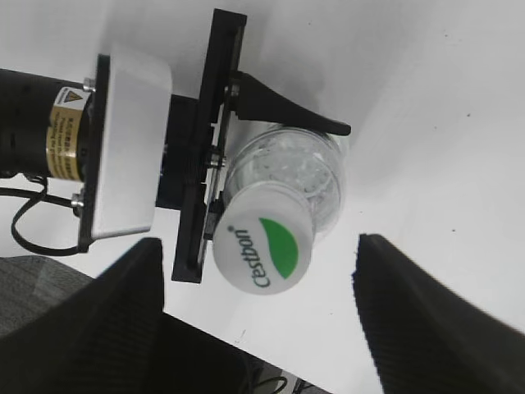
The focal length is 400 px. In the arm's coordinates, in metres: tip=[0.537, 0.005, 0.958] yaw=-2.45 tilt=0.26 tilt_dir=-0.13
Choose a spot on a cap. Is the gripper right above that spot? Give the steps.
Cap: pixel (264, 247)
Where the gripper would land: (263, 257)
Gap right in the image ≈ 0.000 m
Gap up in the image ≈ 0.004 m
Image right, in the arm's axes = (cos(yaw), sin(yaw)) = (cos(-2.45), sin(-2.45)) = (-0.770, -0.638)
Image up, in the arm's axes = (-sin(yaw), cos(yaw)) = (0.638, -0.770)
Move = gap right × image right + gap up × image up = 0.000 × (-0.770, -0.638) + 0.004 × (0.638, -0.770) = (0.003, -0.003) m
Goal = tip + move = (0.537, 0.005) + (0.003, -0.003) = (0.540, 0.002) m
Distance to move = √(0.003² + (-0.003)²) = 0.004 m
Lined up (within 0.02 m)? 0.004 < 0.02, so yes
